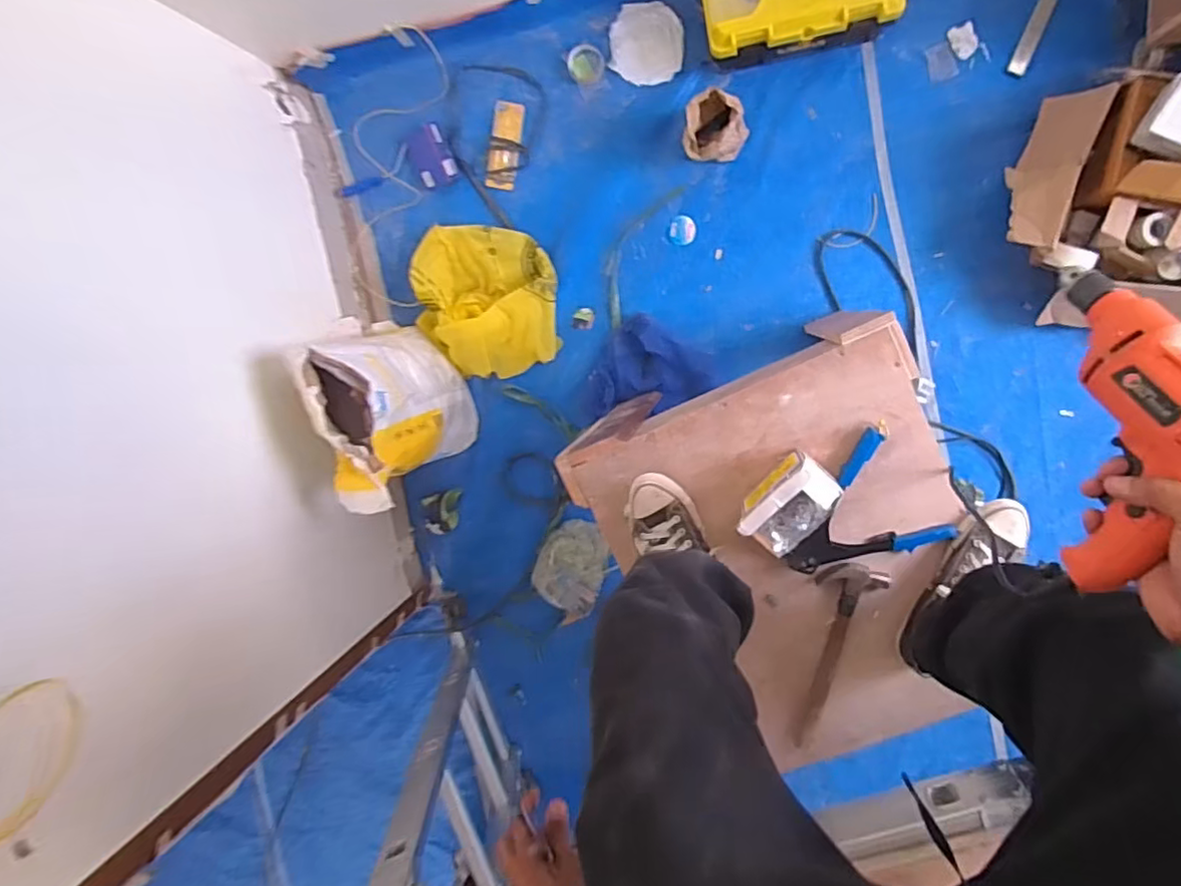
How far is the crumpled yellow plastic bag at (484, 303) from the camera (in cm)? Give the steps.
Endpoints: (481, 225), (481, 379)
True size ≈ 37.0 cm
Size in pixels = 379 − 225 = 154 px
Focal length ≈ 640 px
Depth = focal length × true size / size in pixels = 640 × 37.0 / 154 = 153.8 cm
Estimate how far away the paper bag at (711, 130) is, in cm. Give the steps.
Endpoints: (715, 87), (715, 163)
True size ≈ 16.5 cm
Size in pixels = 163 − 87 = 76 px
Depth = focal length × true size / size in pixels = 640 × 16.5 / 76 = 138.9 cm
